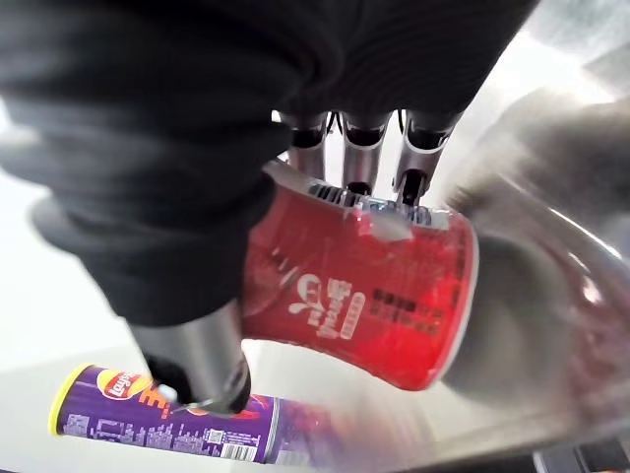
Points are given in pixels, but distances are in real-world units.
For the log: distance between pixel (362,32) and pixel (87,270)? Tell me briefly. Somewhere around 73 millimeters.
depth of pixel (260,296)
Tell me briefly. Its depth is about 95 millimeters.
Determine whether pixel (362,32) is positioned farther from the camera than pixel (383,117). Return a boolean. false
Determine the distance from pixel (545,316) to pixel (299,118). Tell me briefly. Looks like 166 millimeters.
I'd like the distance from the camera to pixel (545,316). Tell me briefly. It's 162 millimeters away.
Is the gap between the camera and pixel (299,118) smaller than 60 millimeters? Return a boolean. false
